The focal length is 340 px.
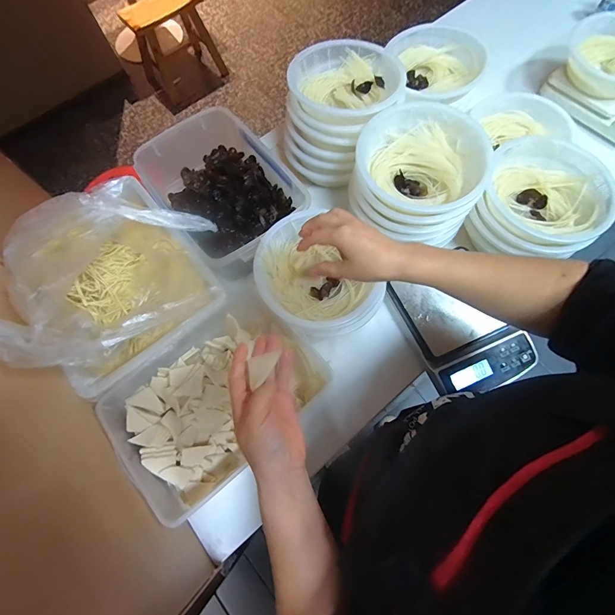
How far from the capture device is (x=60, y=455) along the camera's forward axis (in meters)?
0.35

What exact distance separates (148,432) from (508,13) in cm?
137.1

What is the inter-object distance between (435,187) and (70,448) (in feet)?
1.90

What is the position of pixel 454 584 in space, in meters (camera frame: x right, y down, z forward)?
(0.086, 0.164, 0.200)

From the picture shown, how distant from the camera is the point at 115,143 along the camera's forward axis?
1907 mm

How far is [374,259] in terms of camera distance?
0.37 m

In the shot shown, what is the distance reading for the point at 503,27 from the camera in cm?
97.7

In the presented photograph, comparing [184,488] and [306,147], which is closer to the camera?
[184,488]

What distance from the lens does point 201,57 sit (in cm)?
204.1

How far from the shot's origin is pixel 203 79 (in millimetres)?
2086

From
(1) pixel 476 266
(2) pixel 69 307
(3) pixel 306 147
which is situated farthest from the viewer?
(3) pixel 306 147

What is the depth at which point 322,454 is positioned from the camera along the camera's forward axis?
1.577ft

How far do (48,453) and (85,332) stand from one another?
6.24 inches

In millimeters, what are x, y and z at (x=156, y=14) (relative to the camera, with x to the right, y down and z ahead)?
(-749, -1456, 1681)

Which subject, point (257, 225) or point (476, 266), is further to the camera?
point (257, 225)

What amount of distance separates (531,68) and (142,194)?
82.9cm

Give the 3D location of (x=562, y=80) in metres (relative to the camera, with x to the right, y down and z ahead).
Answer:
(0.489, -0.435, 0.648)

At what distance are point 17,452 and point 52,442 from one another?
0.04m

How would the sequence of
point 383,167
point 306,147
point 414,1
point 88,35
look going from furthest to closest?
point 414,1 > point 88,35 > point 306,147 > point 383,167

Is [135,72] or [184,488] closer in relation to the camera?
[184,488]

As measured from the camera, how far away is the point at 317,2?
213.8 cm

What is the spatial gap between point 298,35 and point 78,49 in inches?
47.88

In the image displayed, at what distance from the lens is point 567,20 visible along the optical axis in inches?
31.68
